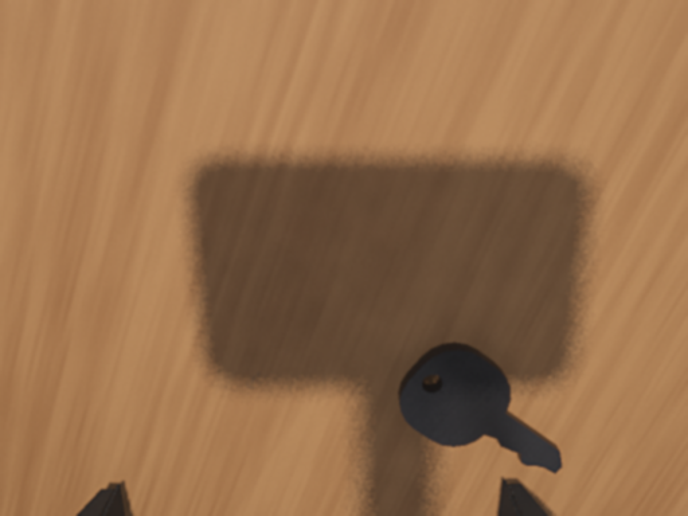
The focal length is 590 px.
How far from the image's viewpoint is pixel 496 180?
0.10 m

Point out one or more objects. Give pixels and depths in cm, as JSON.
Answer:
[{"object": "key", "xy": [469, 405], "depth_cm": 11.3}]

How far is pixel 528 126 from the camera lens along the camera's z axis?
0.10 meters

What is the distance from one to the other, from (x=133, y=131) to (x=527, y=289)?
0.07 meters

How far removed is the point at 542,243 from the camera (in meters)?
0.11

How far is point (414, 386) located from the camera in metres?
0.11

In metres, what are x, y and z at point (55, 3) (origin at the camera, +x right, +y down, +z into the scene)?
(-0.045, -0.040, 0.092)

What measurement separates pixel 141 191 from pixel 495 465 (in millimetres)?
88

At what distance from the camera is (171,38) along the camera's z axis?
94mm

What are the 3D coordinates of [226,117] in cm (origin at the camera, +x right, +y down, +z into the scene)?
(-1.9, -2.3, 9.8)

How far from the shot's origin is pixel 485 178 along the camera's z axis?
102 mm

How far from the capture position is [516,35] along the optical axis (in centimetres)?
9.5

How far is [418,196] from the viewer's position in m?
0.10
